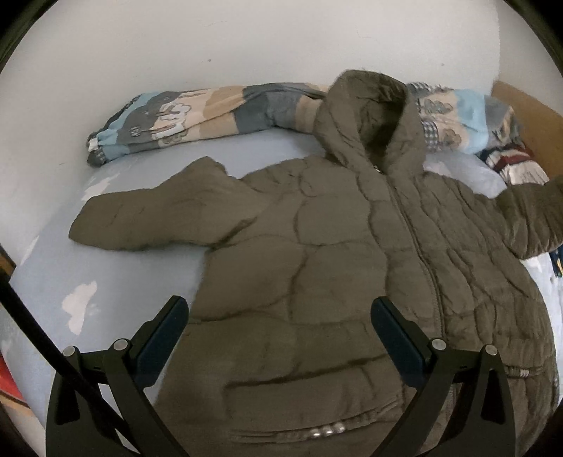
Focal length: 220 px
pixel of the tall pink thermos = tall pink thermos not found
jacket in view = yes
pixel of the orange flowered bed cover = orange flowered bed cover not found
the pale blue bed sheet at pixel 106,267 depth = 27.1 cm
